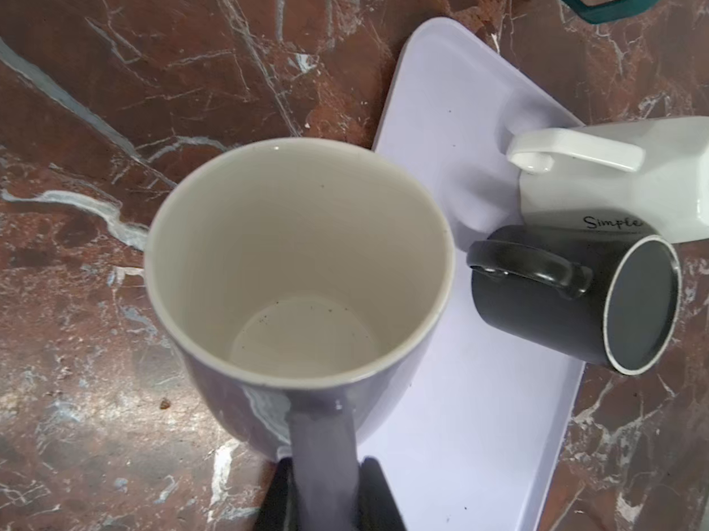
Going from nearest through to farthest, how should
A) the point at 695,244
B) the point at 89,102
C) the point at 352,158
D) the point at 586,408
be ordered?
1. the point at 352,158
2. the point at 89,102
3. the point at 586,408
4. the point at 695,244

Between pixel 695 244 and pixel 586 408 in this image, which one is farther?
pixel 695 244

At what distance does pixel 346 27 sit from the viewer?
0.229m

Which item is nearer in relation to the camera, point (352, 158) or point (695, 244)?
point (352, 158)

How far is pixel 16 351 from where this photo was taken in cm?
17.1

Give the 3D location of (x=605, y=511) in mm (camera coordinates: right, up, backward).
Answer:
(280, -259, -448)

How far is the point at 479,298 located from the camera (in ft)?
0.978

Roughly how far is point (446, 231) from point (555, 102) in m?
0.258

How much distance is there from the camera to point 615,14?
22.6 centimetres

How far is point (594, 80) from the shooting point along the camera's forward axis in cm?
34.5

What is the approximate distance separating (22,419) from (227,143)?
164 mm

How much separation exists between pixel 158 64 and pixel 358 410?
185 millimetres

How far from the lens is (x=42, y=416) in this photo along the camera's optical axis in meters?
0.179

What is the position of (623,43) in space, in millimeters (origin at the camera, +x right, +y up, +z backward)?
(240, 186, -358)

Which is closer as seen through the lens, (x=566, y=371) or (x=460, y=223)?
(x=460, y=223)

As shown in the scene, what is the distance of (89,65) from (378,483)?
205 millimetres

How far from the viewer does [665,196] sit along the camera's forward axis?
0.235m

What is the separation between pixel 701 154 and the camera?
0.734ft

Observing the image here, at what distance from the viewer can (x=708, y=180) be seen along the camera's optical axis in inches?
8.81

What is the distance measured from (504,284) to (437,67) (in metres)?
0.146

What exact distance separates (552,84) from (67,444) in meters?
0.403

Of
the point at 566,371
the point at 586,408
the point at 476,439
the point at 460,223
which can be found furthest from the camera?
the point at 586,408

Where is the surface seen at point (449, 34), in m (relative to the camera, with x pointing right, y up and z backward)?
(0.062, 0.142, -0.254)
